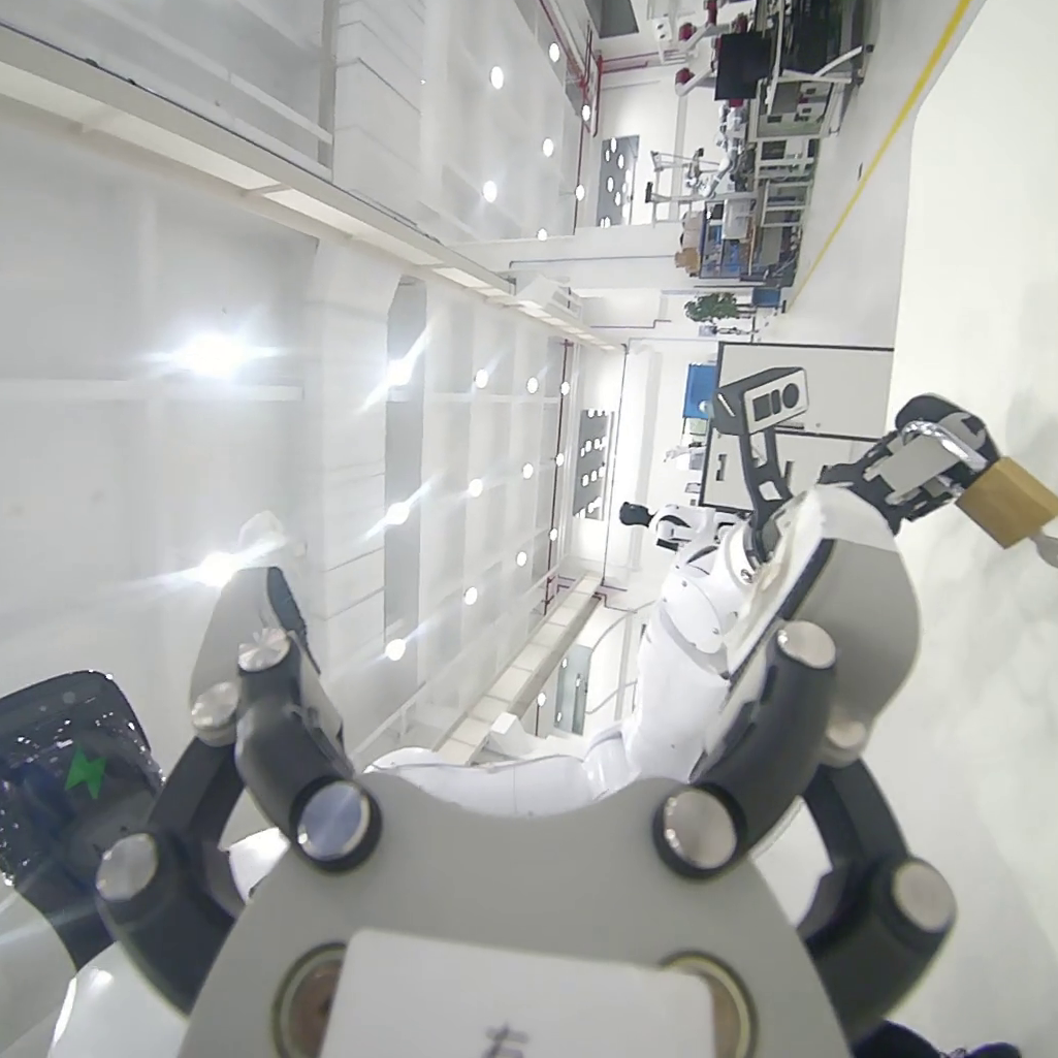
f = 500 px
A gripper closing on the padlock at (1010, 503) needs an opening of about 3.7 centimetres.
